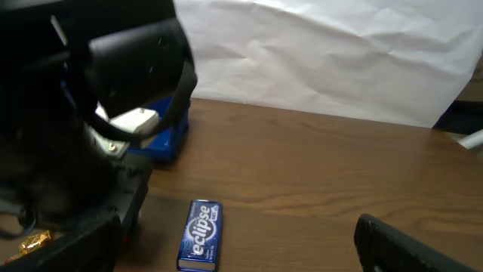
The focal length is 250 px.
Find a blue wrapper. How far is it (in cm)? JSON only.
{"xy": [201, 236], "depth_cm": 25.0}
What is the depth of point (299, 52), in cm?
54.2
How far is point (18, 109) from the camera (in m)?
0.116
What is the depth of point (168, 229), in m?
0.282
